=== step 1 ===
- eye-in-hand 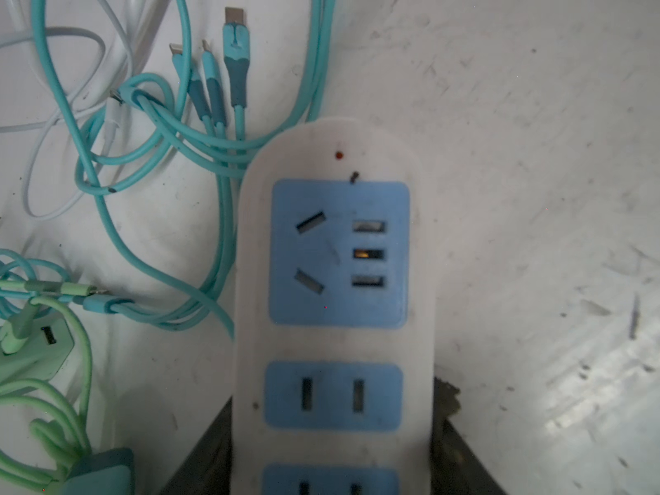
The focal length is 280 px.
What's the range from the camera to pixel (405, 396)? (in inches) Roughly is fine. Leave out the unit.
3
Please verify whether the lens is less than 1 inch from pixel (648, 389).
no
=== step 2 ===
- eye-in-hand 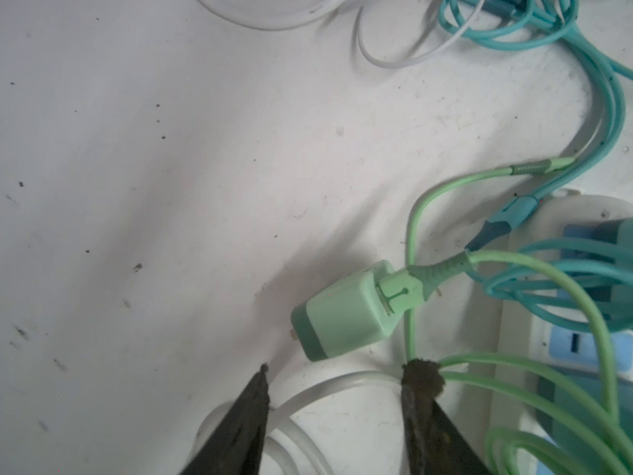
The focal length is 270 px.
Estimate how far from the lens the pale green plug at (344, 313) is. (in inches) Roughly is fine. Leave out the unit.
5
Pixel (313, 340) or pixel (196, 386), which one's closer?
pixel (313, 340)
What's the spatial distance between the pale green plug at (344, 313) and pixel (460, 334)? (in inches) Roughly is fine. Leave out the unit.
3
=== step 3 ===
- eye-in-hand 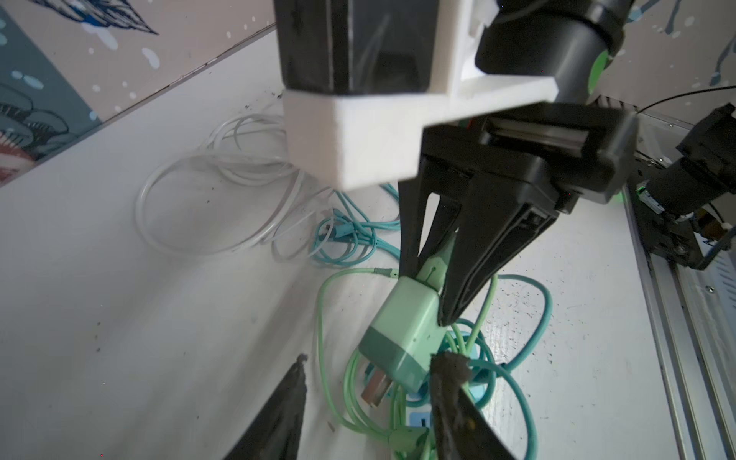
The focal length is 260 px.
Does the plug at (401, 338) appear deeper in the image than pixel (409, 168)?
yes
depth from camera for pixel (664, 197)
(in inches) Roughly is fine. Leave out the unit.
14
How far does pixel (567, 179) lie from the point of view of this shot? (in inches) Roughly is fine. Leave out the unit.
4
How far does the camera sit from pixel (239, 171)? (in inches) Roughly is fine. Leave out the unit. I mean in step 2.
7
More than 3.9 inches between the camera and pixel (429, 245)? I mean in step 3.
yes
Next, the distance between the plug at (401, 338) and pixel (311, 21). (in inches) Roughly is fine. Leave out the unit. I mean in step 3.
5
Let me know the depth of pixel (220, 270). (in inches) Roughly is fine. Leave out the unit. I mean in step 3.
10
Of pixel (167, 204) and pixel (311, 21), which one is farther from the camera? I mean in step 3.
pixel (167, 204)
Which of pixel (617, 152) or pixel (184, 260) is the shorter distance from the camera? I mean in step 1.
pixel (617, 152)
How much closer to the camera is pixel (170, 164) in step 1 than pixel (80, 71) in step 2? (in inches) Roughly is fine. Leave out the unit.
3
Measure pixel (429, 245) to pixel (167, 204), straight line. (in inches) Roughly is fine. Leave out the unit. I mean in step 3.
12
